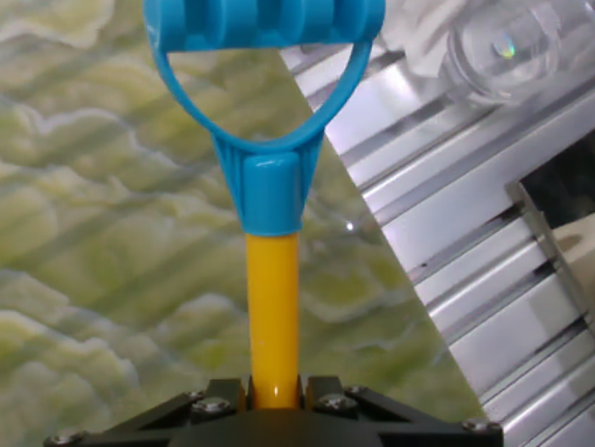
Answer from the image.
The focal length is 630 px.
The point at (571, 392) appears at a camera distance of 15.2 inches.
Relative to the camera, the point at (357, 319) sits at a depth of 14.2 inches.
Between the point at (456, 42) and the point at (459, 291), the distance is 5.7 inches.
The segment joining the point at (376, 156) and the point at (524, 322) has a length of 5.2 inches.
From the viewpoint of this photo, the point at (456, 42) is 14.6 inches away.
From the viewpoint of this photo, the point at (524, 322) is 15.1 inches away.
The point at (376, 156) appears at a camera distance of 14.6 inches.
The depth of the point at (459, 291) is 14.8 inches.
